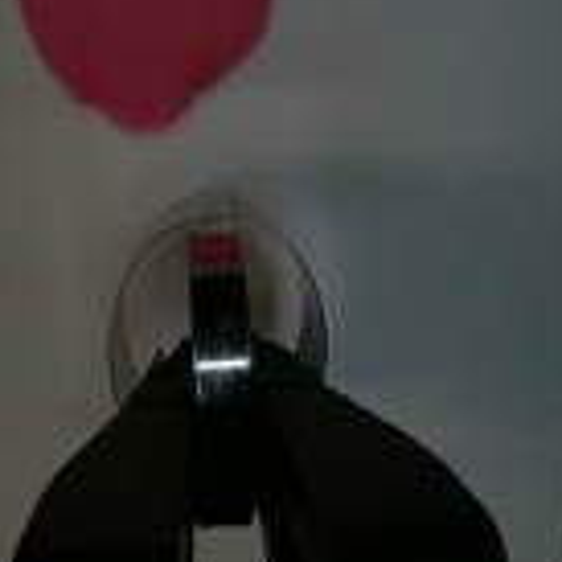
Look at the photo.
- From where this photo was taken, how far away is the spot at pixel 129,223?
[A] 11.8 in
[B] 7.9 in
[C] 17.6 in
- B
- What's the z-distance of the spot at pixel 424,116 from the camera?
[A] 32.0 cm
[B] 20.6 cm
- B
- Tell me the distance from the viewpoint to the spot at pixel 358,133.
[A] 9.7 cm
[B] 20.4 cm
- B
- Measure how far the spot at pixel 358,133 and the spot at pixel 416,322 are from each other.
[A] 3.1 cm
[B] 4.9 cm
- B
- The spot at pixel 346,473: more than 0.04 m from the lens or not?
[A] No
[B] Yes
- B
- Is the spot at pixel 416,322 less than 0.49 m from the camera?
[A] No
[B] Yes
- B
